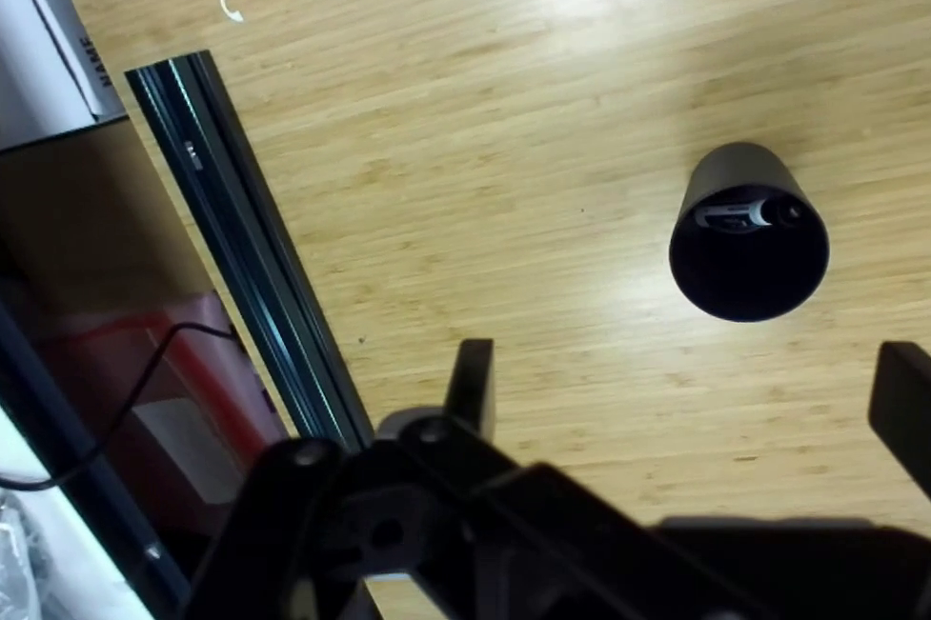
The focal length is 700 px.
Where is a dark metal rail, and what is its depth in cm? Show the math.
Location: (246, 249)
Edges: (220, 271), (290, 239)
Size in the image = √((290 − 220)² + (271 − 239)²) = 77 px
Actual size ≈ 6.1 cm
Depth = focal length × actual size / size in the image = 700 × 6.1 / 77 = 55.5 cm
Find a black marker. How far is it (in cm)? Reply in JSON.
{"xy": [736, 218], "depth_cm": 44.7}
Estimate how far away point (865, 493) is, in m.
0.609
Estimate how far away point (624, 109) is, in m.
0.499
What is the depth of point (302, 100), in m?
0.543
